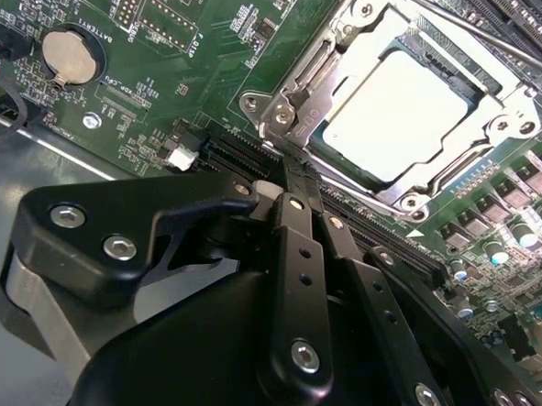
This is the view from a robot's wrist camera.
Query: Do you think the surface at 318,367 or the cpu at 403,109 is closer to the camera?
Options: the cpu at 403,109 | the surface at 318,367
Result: the surface at 318,367
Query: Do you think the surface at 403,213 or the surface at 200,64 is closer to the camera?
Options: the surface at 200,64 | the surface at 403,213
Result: the surface at 200,64
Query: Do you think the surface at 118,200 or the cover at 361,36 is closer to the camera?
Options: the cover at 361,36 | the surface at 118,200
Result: the surface at 118,200
